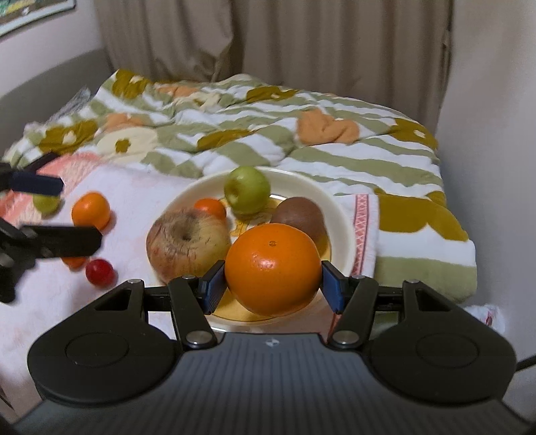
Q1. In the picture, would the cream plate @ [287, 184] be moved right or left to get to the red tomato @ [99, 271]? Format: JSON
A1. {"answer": "left"}

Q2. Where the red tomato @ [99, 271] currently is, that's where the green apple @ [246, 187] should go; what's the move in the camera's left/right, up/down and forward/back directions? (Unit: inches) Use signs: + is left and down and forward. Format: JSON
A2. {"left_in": 5.9, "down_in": 3.4, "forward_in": -1.9}

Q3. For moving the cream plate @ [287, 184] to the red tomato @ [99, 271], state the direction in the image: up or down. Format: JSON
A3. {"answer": "down"}

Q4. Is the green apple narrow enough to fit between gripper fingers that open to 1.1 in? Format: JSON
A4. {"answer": false}

